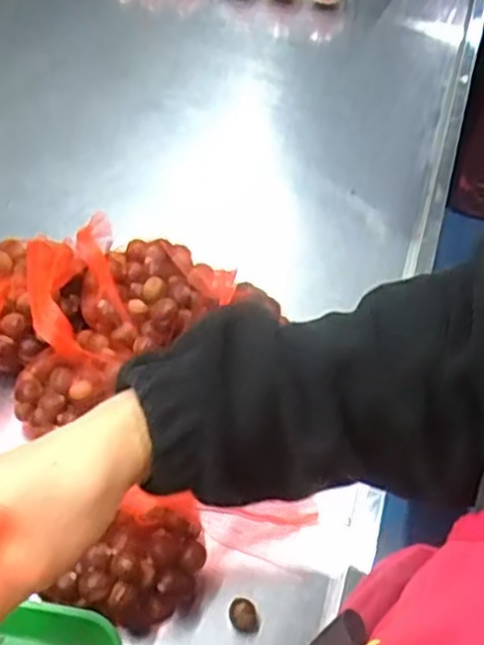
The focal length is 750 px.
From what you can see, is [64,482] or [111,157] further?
[111,157]

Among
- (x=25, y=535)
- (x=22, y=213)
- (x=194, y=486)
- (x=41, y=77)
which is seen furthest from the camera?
(x=41, y=77)

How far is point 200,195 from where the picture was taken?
865 millimetres

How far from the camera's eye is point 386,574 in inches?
18.81

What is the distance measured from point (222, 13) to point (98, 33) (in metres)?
0.187

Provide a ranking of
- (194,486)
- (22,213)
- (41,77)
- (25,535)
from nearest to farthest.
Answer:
(25,535)
(194,486)
(22,213)
(41,77)

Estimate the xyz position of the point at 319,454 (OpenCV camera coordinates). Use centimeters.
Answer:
(4.0, 6.7, 37.5)

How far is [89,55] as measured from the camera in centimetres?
91.3

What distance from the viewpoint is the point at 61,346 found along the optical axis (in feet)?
1.930

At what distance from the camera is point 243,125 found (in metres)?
0.929

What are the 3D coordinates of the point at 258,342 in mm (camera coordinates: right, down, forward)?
(8, 10, 358)

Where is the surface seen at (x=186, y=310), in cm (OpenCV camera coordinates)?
(-4.9, -1.0, 68.3)

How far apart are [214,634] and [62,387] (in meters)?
0.235

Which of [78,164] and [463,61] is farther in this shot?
[463,61]

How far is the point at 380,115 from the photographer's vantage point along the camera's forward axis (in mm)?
932

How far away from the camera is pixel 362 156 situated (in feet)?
2.937

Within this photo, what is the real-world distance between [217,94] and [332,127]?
6.10 inches

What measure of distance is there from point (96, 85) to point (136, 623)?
621 millimetres

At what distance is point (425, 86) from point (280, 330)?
71.2cm

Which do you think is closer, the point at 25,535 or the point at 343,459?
the point at 25,535

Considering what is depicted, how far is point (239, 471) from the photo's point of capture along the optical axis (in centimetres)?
36.1

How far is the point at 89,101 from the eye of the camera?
89.9cm

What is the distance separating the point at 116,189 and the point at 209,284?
0.836 feet
